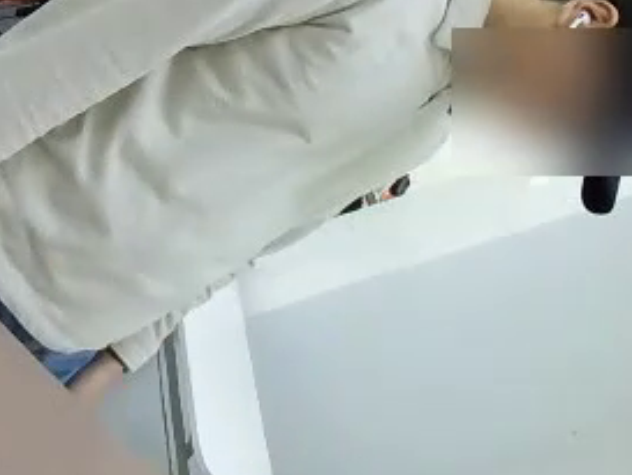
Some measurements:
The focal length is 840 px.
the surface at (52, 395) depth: 0.89 m.
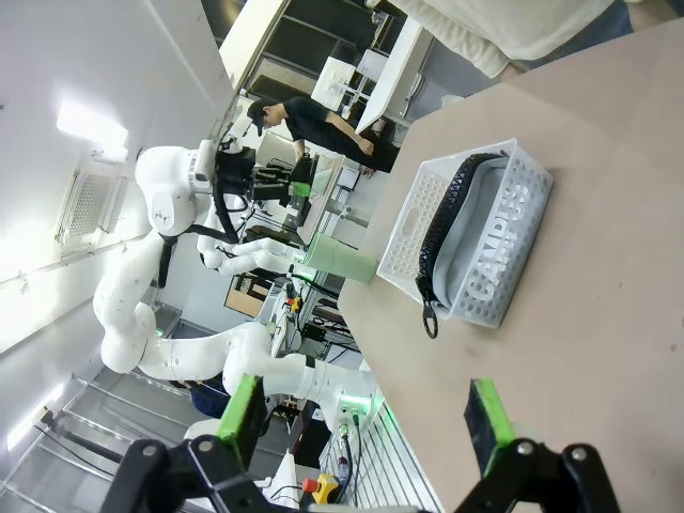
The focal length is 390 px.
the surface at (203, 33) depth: 3.43 m.
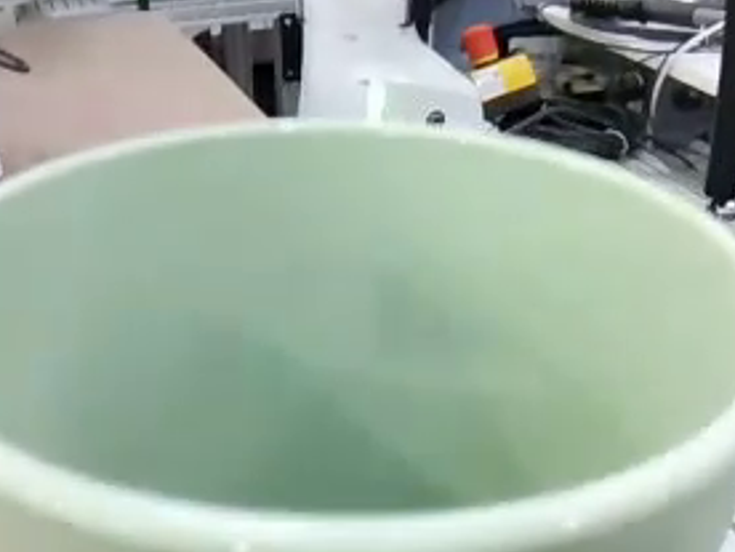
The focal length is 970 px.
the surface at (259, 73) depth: 2.16 m.
